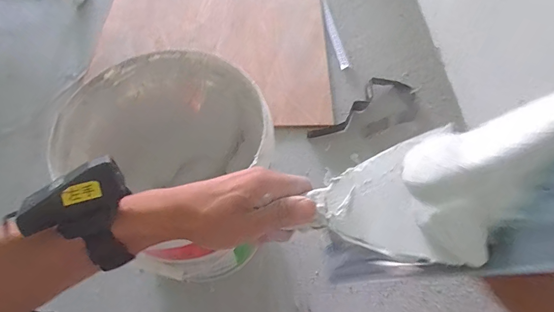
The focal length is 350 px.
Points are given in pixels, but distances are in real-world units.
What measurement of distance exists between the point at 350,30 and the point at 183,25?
1.761 feet

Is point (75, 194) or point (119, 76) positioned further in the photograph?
point (119, 76)

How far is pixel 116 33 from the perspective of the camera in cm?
113.4

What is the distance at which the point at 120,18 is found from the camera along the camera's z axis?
3.763 feet

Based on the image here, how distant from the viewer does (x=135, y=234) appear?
274 millimetres

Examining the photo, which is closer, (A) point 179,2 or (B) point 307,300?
(B) point 307,300

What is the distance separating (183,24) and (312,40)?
0.42 meters

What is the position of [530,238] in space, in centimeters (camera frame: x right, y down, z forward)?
(14.3, 4.6, 20.1)

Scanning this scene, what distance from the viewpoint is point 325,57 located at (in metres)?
1.04

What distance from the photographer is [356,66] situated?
40.87 inches

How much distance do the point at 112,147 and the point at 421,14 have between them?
40.12 inches

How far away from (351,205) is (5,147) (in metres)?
1.13

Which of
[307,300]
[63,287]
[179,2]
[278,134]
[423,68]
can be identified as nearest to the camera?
[63,287]

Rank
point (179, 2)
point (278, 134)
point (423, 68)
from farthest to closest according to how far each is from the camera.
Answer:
1. point (179, 2)
2. point (423, 68)
3. point (278, 134)

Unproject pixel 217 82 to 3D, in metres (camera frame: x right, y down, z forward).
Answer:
(-0.101, -0.124, 0.593)

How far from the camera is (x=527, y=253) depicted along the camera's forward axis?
0.655ft

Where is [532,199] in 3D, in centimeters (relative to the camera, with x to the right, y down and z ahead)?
(14.6, 2.5, 20.3)

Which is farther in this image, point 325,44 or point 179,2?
point 179,2

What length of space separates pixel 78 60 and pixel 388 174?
1399 millimetres

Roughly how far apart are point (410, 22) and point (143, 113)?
2.961ft

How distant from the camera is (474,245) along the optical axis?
0.728 feet

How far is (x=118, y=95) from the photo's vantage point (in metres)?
0.58

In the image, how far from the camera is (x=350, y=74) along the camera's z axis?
3.343ft
